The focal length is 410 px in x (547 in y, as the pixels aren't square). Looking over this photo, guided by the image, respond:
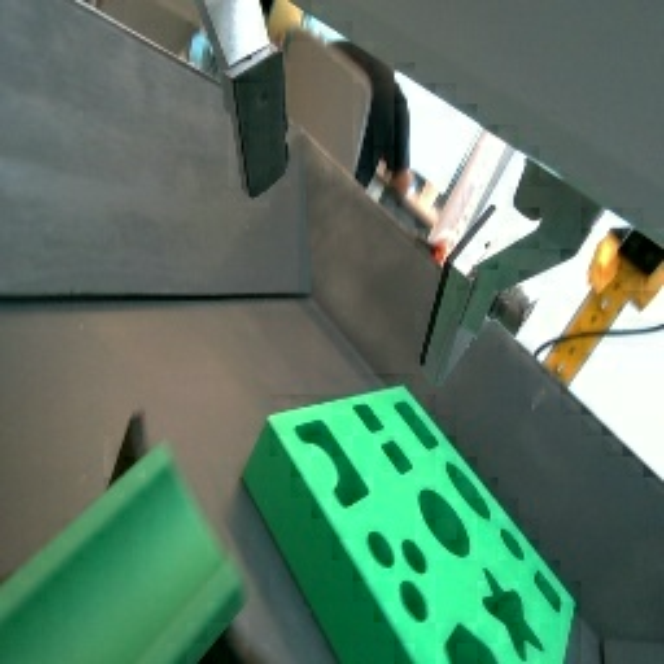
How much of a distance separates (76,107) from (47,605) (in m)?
0.33

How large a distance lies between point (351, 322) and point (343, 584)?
375 millimetres

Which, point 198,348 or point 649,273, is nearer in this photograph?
point 198,348

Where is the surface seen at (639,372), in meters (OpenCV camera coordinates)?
(1.707, 0.165, 2.173)

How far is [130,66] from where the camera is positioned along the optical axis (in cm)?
40.9

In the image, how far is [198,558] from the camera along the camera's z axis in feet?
0.55

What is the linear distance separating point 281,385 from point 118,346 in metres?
0.17

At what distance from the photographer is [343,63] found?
140.4 centimetres

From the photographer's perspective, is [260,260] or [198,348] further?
[260,260]

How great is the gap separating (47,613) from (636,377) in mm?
2714

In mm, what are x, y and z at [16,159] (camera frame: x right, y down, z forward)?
(-241, -101, 314)

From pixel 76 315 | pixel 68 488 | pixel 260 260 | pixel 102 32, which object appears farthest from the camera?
pixel 260 260

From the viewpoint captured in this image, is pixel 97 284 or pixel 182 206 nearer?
pixel 97 284

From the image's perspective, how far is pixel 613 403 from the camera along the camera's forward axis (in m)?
2.23

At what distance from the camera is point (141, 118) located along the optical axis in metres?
0.41

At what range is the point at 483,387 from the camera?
534 mm

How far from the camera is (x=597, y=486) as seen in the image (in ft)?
1.55

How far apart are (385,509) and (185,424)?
6.57 inches

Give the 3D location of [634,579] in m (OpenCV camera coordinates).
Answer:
(0.347, 0.209, 0.451)

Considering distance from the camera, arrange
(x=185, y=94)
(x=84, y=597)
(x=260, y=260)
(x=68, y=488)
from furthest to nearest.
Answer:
(x=260, y=260) > (x=185, y=94) > (x=68, y=488) > (x=84, y=597)

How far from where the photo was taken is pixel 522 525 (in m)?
0.50

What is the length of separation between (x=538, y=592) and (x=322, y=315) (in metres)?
0.39

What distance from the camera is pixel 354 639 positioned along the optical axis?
25.8 cm
